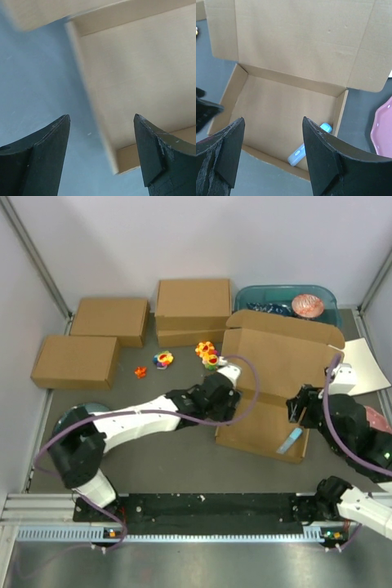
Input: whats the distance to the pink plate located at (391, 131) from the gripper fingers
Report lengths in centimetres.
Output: Around 28.5 centimetres.
